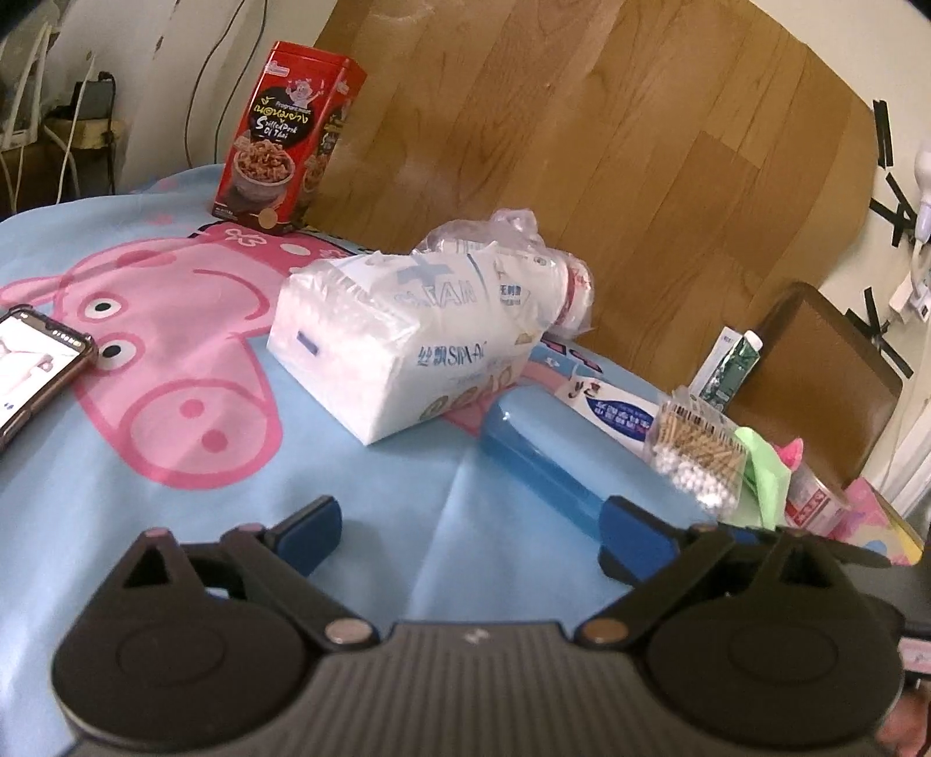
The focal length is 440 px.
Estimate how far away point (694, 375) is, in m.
0.524
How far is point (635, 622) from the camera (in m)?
0.061
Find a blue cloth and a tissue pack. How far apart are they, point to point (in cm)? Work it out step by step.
Blue cloth: pixel (444, 537), depth ≈ 16.3 cm
Tissue pack: pixel (393, 340), depth ≈ 16.6 cm
Offset across the image ≈ 7.9 cm
Depth offset = 16.6 − 16.3 = 0.3 cm
Straight-line distance = √(offset across the image² + depth offset²) = √(7.9² + 0.3²) = 7.9 cm
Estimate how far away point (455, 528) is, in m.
0.170
